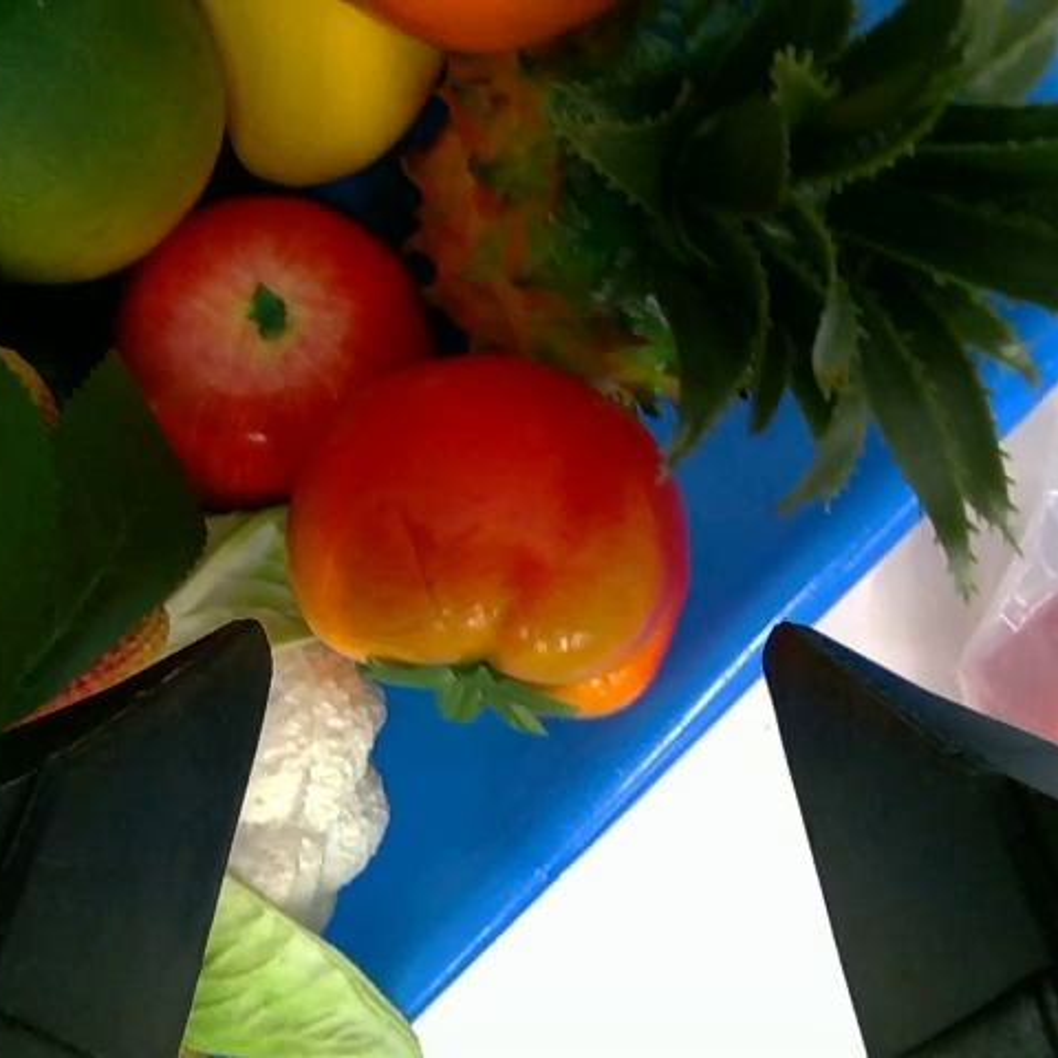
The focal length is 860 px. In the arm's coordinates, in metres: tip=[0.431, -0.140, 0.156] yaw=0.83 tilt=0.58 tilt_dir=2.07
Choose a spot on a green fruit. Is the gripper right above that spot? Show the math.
Green fruit: pixel (27, 122)
Going straight down, the gripper lands at: (521, 644)
Error right in the picture ≈ -0.080 m
Error up in the picture ≈ 0.086 m
Picture right, in the arm's axes = (cos(yaw), sin(yaw)) = (cos(0.83), sin(0.83)) = (0.675, 0.738)
Picture up, in the arm's axes = (-sin(yaw), cos(yaw)) = (-0.738, 0.675)
Move = error right × picture right + error up × picture up = -0.080 × (0.675, 0.738) + 0.086 × (-0.738, 0.675) = (-0.117, -0.001) m
Target = tip + move = (0.431, -0.140) + (-0.117, -0.001) = (0.314, -0.141) m
Distance to move = √((-0.117)² + (-0.001)²) = 0.117 m
Lined up (within 0.02 m)? 0.117 ≥ 0.02, so no
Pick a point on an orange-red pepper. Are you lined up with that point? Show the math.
Orange-red pepper: pixel (483, 532)
Going straight down, the gripper lands at: (521, 644)
Error right in the picture ≈ -0.006 m
Error up in the picture ≈ 0.020 m
Picture right, in the arm's axes = (cos(yaw), sin(yaw)) = (cos(0.83), sin(0.83)) = (0.675, 0.738)
Picture up, in the arm's axes = (-sin(yaw), cos(yaw)) = (-0.738, 0.675)
Move = error right × picture right + error up × picture up = -0.006 × (0.675, 0.738) + 0.020 × (-0.738, 0.675) = (-0.019, 0.009) m
Target = tip + move = (0.431, -0.140) + (-0.019, 0.009) = (0.412, -0.131) m
Distance to move = √((-0.019)² + 0.009²) = 0.021 m
Lined up (within 0.02 m)? 0.021 ≥ 0.02, so no
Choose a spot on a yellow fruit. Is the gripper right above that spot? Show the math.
Yellow fruit: pixel (316, 76)
Going straight down, the gripper lands at: (521, 644)
Error right in the picture ≈ -0.031 m
Error up in the picture ≈ 0.099 m
Picture right, in the arm's axes = (cos(yaw), sin(yaw)) = (cos(0.83), sin(0.83)) = (0.675, 0.738)
Picture up, in the arm's axes = (-sin(yaw), cos(yaw)) = (-0.738, 0.675)
Move = error right × picture right + error up × picture up = -0.031 × (0.675, 0.738) + 0.099 × (-0.738, 0.675) = (-0.094, 0.044) m
Target = tip + move = (0.431, -0.140) + (-0.094, 0.044) = (0.337, -0.096) m
Distance to move = √((-0.094)² + 0.044²) = 0.104 m
Lined up (within 0.02 m)? 0.104 ≥ 0.02, so no
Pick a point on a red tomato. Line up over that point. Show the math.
Red tomato: pixel (263, 331)
Going straight down, the gripper lands at: (521, 644)
Error right in the picture ≈ -0.045 m
Error up in the picture ≈ 0.048 m
Picture right, in the arm's axes = (cos(yaw), sin(yaw)) = (cos(0.83), sin(0.83)) = (0.675, 0.738)
Picture up, in the arm's axes = (-sin(yaw), cos(yaw)) = (-0.738, 0.675)
Move = error right × picture right + error up × picture up = -0.045 × (0.675, 0.738) + 0.048 × (-0.738, 0.675) = (-0.066, -0.001) m
Target = tip + move = (0.431, -0.140) + (-0.066, -0.001) = (0.365, -0.141) m
Distance to move = √((-0.066)² + (-0.001)²) = 0.066 m
Lined up before moving (within 0.02 m)? 0.066 ≥ 0.02, so no
